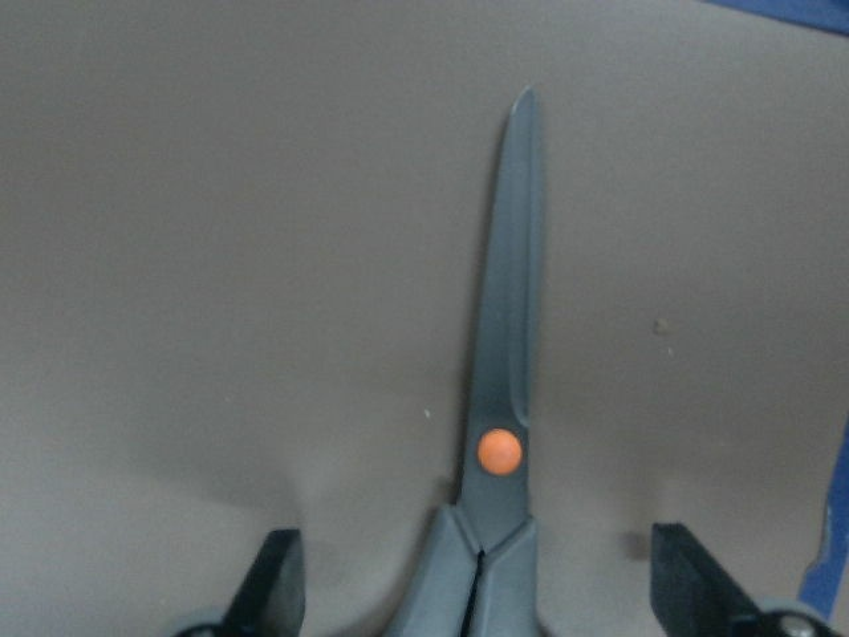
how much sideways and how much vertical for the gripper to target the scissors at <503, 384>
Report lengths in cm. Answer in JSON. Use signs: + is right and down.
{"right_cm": 0.6, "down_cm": -4.5}
